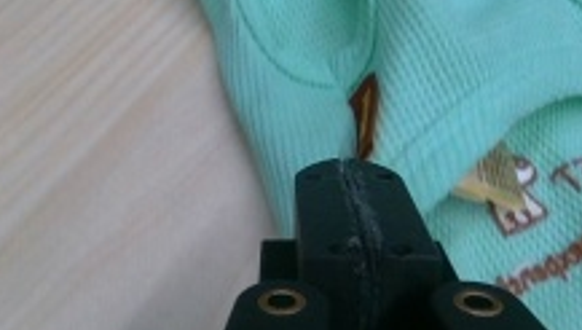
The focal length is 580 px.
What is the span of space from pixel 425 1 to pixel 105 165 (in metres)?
0.107

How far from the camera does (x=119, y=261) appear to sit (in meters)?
0.160

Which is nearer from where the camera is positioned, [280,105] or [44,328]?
[44,328]

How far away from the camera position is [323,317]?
68 mm

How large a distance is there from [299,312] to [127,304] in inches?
3.87

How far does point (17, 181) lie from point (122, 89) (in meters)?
0.042

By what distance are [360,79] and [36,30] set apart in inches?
4.29

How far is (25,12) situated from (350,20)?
0.109 meters

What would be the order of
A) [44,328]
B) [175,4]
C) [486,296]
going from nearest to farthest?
[486,296] < [44,328] < [175,4]

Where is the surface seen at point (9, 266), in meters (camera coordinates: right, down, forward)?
(-0.077, 0.028, 0.158)

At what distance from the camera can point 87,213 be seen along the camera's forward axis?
0.165 meters

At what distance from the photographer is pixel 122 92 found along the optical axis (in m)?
0.184

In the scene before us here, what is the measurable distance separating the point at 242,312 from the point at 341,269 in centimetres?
1.5

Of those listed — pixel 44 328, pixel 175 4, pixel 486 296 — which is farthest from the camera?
pixel 175 4

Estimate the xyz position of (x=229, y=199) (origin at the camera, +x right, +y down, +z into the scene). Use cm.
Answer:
(-1.8, 1.0, 16.9)

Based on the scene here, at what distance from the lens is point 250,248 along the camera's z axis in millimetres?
162

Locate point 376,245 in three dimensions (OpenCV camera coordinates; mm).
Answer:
(12, 11, 79)

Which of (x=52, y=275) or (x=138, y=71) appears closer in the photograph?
(x=52, y=275)

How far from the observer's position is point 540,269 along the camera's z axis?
163 millimetres

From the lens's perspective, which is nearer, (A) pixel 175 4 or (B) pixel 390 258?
(B) pixel 390 258

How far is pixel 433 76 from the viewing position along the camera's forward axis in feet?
0.549

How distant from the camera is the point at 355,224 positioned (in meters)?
0.084

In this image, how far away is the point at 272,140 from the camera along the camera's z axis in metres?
0.168
